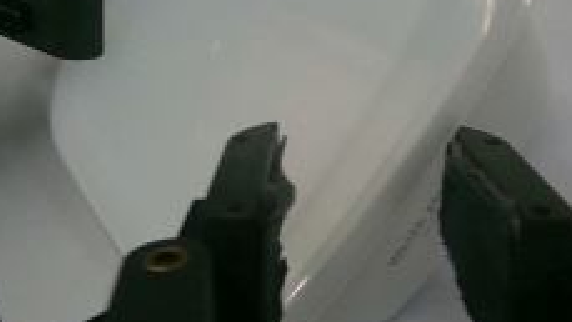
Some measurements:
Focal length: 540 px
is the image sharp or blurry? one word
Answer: Blurry
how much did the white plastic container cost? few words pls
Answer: Can't tell from the photo.
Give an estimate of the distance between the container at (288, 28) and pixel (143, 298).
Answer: 9.0 cm.
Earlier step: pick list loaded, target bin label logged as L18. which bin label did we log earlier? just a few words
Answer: Bin label L18
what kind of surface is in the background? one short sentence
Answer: It's a plain, pale whitish-grey surface.
